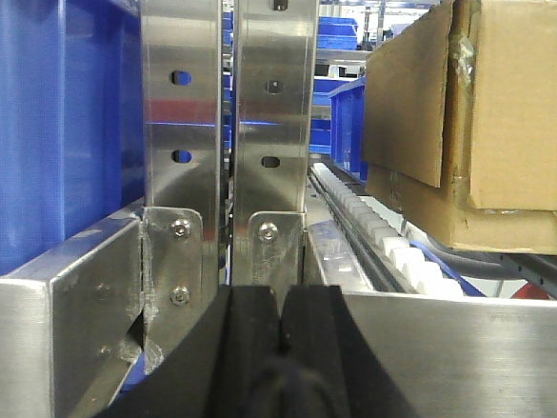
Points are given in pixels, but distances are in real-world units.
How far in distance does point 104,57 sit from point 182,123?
0.062 metres

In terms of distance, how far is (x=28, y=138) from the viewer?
0.230 m

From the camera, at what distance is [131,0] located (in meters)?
0.287

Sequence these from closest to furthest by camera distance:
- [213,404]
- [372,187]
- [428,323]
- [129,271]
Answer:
[213,404], [428,323], [129,271], [372,187]

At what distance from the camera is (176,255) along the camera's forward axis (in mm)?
304

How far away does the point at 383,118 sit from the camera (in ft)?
1.610

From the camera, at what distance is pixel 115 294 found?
0.271m

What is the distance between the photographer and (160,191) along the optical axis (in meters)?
0.294

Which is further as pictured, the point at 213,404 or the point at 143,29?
the point at 143,29

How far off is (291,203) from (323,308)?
0.207 m

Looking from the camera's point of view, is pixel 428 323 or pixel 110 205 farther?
pixel 110 205

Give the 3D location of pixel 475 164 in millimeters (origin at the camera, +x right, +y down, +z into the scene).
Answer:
(142, -33, 342)

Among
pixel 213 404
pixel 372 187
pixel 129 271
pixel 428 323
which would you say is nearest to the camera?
pixel 213 404

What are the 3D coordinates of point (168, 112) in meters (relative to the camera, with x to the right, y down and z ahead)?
(-0.067, -0.058, 0.280)

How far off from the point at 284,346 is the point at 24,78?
0.197m

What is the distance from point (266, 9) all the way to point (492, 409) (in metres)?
0.231

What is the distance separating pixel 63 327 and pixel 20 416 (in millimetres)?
36

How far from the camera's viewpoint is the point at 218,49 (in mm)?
266

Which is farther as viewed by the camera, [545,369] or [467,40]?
[467,40]

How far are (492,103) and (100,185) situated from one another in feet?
0.896

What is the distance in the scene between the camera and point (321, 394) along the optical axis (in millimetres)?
72

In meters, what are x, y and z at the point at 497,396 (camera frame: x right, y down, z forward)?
(0.095, 0.081, 0.211)

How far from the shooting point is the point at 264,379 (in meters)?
0.077
